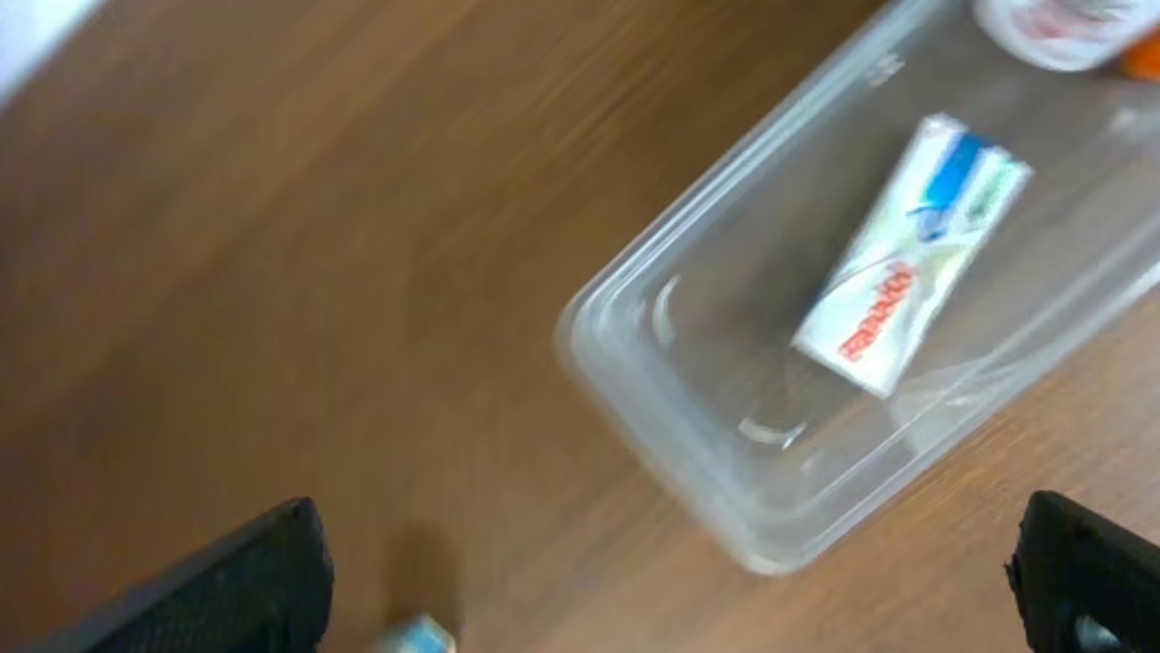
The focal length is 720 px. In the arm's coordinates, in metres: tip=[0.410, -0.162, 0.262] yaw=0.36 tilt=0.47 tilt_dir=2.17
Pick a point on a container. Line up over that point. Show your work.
Container: at (781, 449)
Spot straight below the gripper: (739, 348)
Gap right in the picture ~ 0.022 m
Gap up in the picture ~ -0.051 m
Picture right, in the arm's axes = (cos(yaw), sin(yaw)) = (cos(0.36), sin(0.36)) = (0.936, 0.352)
Picture up, in the arm's axes = (-sin(yaw), cos(yaw)) = (-0.352, 0.936)
Move = gap right * picture right + gap up * picture up = 0.022 * (0.936, 0.352) + (-0.051) * (-0.352, 0.936) = (0.039, -0.040) m
Goal = tip + move = (0.410, -0.162) + (0.039, -0.040) = (0.449, -0.202) m
Distance to move = sqrt(0.039**2 + (-0.040)**2) = 0.056 m
Lined up before the move (within 0.02 m)? 0.056 >= 0.02, so no
